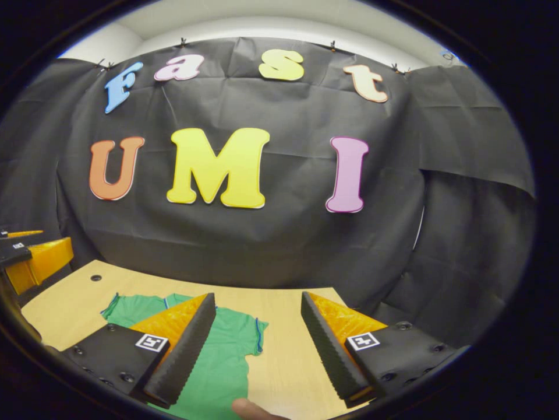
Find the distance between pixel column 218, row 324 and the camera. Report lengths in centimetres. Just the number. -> 42.4
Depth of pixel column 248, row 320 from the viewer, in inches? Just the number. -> 18.5
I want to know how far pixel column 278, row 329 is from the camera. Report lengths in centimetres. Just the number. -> 44.3
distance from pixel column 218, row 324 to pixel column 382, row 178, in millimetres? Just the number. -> 813
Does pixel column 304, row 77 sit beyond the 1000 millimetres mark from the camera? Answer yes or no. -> No
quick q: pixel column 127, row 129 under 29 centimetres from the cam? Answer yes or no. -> No
